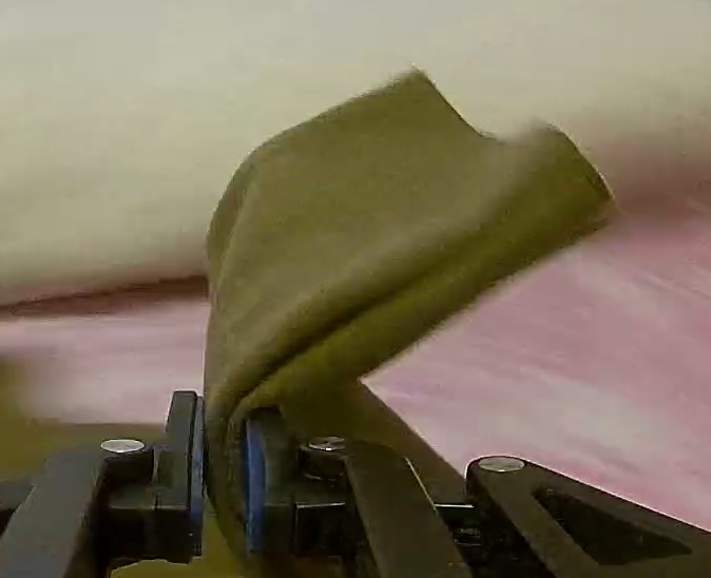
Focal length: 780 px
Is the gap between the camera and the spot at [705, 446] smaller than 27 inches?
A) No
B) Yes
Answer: B
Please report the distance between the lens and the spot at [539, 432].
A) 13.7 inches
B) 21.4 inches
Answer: A
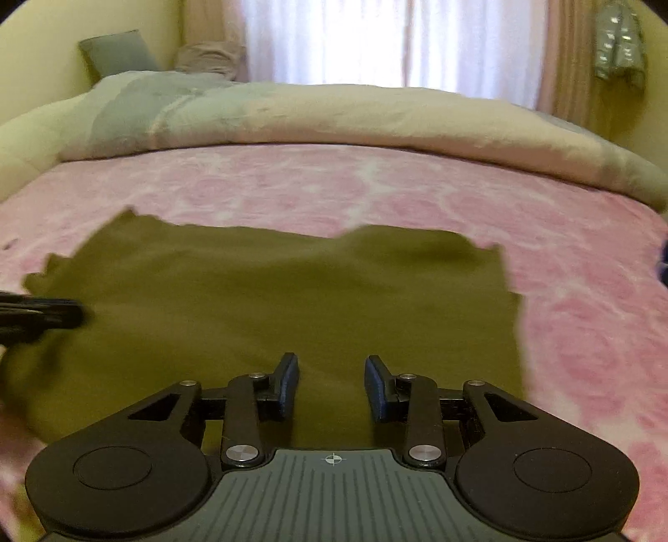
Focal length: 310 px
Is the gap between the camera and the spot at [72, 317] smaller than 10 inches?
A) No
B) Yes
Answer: B
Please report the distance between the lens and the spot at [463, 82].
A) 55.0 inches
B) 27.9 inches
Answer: A
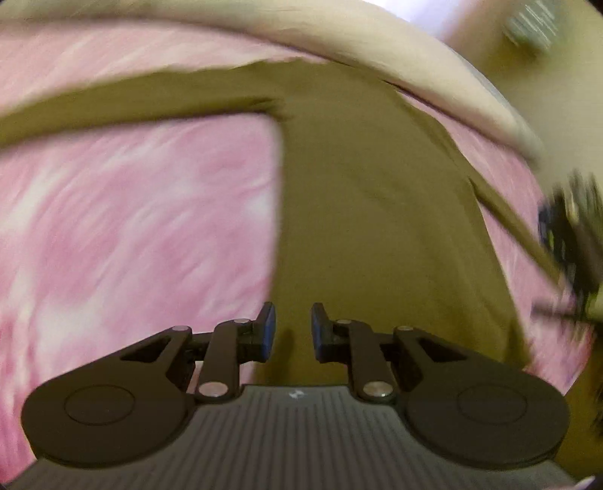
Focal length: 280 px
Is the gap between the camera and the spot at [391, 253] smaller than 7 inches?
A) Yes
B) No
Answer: B
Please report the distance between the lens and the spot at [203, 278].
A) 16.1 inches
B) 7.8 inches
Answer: B
